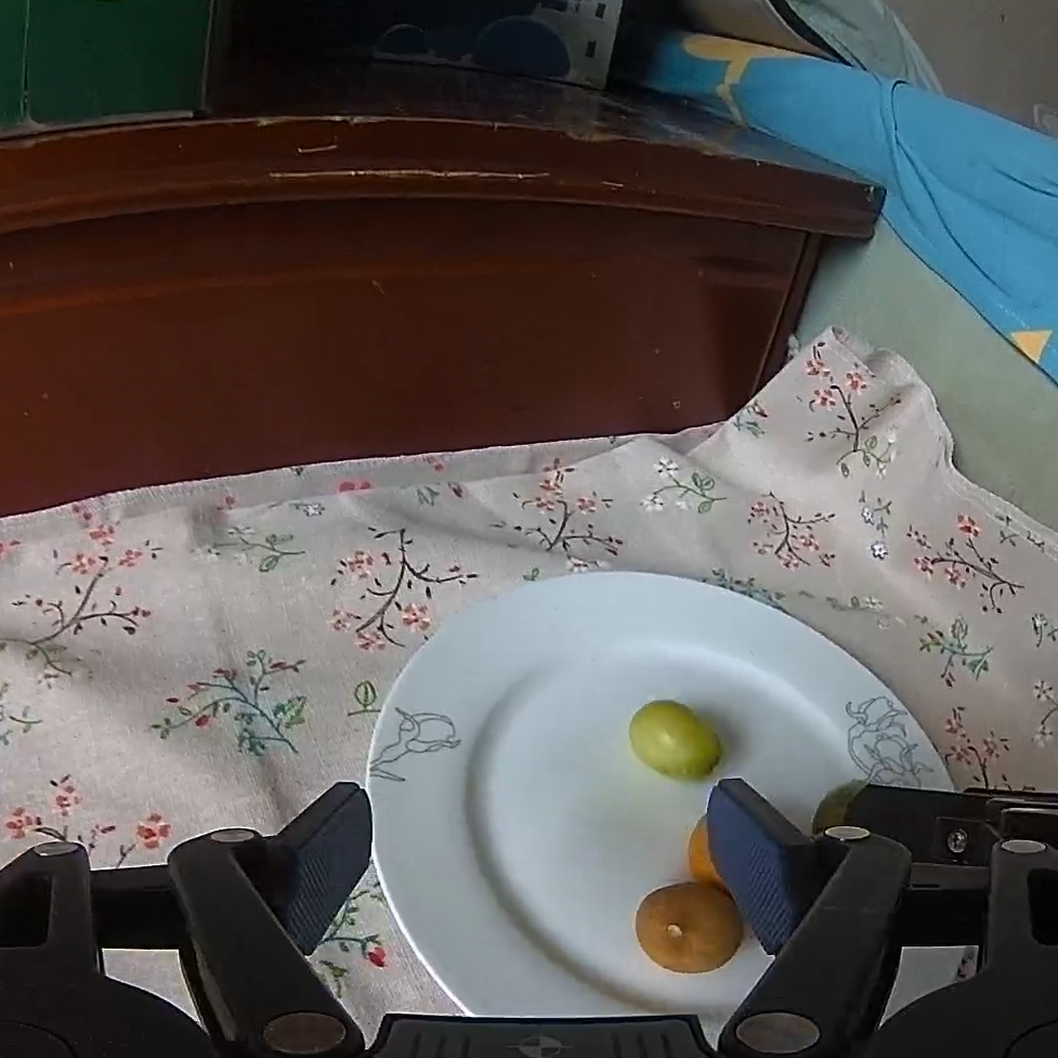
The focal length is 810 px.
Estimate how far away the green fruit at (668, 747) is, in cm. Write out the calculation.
Real size ≈ 2.3 cm
Opposite edges: (652, 768), (696, 714)
Apparent size = √((696 − 652)² + (768 − 714)²) = 70 px
Depth = focal length × real size ÷ apparent size = 810 × 2.3 ÷ 70 = 26.6 cm
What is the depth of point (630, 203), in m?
0.286
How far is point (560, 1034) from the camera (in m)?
0.060
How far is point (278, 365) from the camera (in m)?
0.290
